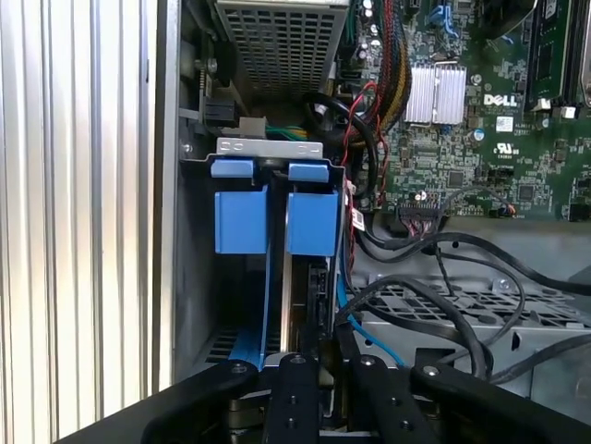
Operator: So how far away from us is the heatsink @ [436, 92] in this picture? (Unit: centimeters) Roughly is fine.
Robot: ~28 centimeters
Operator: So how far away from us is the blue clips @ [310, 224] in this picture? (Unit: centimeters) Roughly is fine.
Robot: ~15 centimeters
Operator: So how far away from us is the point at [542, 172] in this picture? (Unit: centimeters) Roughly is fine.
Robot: ~29 centimeters
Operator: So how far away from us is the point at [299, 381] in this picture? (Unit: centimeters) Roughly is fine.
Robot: ~10 centimeters
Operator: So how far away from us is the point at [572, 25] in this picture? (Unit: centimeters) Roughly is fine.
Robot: ~26 centimeters
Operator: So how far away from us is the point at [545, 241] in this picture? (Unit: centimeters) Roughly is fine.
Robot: ~31 centimeters
